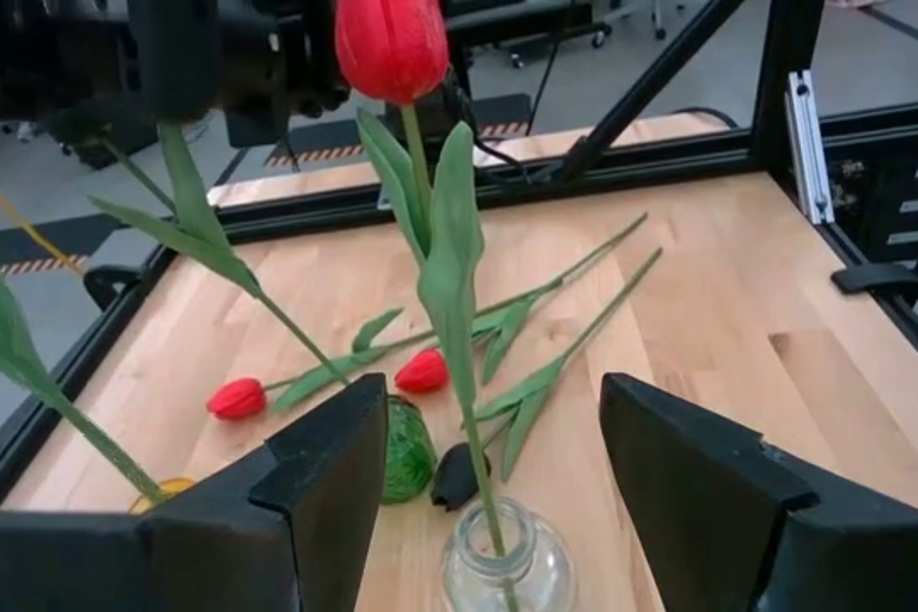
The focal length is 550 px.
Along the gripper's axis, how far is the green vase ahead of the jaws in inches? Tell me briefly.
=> Still 8.5 in.
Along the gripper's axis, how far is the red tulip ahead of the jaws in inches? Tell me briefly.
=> Still 3.2 in.
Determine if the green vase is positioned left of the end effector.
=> Yep.
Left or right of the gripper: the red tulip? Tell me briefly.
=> Left, no doubt.
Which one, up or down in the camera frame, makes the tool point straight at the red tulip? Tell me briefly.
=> That's a move up.
